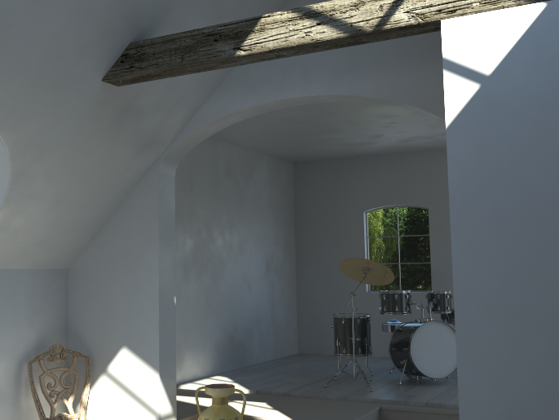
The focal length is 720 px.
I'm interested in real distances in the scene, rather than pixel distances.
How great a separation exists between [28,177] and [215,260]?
4048mm

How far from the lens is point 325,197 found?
11.1 metres

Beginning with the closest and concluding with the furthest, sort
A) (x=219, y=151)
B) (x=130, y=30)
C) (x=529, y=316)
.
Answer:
1. (x=529, y=316)
2. (x=130, y=30)
3. (x=219, y=151)

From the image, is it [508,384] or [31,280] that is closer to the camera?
[508,384]

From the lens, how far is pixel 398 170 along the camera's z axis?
10.7 m

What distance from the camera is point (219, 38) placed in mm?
4583

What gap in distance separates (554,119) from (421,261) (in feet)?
22.9

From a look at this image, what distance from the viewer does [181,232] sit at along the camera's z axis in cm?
836

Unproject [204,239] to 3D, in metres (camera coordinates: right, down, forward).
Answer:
(-0.92, 0.36, 8.84)

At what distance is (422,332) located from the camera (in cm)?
797

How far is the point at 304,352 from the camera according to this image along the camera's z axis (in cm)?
1109

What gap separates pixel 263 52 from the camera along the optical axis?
4.46m

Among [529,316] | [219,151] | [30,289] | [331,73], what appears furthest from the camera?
[219,151]

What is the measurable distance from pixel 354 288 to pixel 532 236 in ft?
23.6

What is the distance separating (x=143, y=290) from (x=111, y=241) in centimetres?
56

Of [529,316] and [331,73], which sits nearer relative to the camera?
[529,316]

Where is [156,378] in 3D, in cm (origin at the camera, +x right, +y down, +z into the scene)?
(-104, 143, 609)

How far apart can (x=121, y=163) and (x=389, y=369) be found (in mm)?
4869

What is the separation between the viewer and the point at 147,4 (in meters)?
4.72

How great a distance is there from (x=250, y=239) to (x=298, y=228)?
152 centimetres

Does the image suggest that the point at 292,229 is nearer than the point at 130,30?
No

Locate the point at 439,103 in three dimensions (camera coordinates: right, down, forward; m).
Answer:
(1.14, -0.76, 5.23)

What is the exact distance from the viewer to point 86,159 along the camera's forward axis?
554 cm
